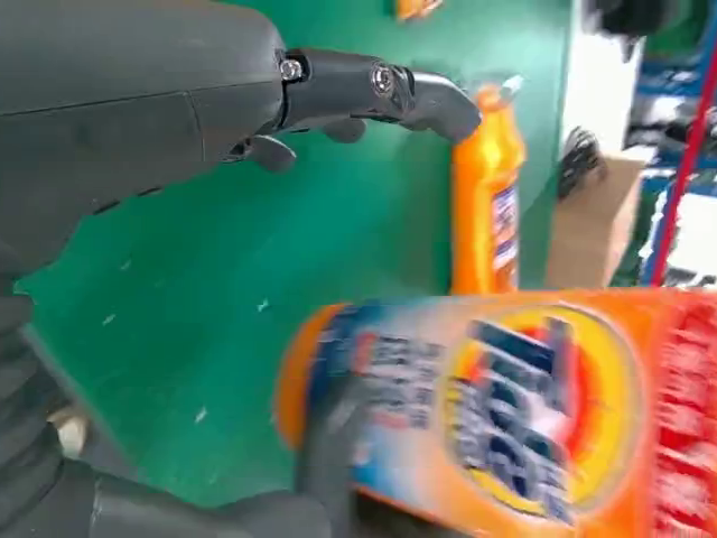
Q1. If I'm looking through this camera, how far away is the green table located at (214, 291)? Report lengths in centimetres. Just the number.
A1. 30

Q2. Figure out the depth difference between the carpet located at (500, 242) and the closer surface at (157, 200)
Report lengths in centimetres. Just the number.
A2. Not in view

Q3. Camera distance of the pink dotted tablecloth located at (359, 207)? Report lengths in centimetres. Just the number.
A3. Not visible

